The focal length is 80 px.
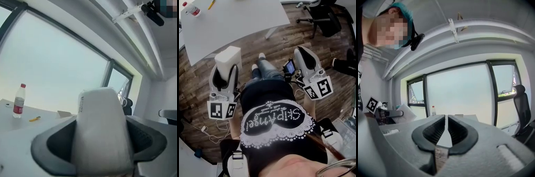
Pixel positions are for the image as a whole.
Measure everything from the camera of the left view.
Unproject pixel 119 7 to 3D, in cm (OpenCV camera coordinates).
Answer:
(30.5, -88.0, 55.2)

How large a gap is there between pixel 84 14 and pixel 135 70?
1.47m

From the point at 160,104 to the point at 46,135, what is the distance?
2.94 m

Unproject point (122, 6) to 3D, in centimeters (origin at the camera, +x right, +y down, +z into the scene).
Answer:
(33.9, -90.3, 55.1)

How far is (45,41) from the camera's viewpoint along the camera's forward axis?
2.916 ft

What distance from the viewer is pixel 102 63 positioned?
144.1 centimetres

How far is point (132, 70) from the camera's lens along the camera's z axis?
1.60 m

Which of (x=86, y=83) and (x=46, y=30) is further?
(x=86, y=83)

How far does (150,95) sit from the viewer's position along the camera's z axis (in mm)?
2212

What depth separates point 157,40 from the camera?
1.68 m

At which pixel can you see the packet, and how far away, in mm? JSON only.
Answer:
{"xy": [102, 128], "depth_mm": 84}

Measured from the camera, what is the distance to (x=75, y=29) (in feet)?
2.95

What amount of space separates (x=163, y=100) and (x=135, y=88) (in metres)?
1.20

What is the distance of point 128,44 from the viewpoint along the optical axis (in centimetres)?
110.8

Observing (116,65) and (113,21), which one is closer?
(113,21)

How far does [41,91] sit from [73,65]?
571 mm

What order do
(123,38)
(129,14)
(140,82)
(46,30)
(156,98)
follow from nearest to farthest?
(129,14)
(46,30)
(123,38)
(140,82)
(156,98)

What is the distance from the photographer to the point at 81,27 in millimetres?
818
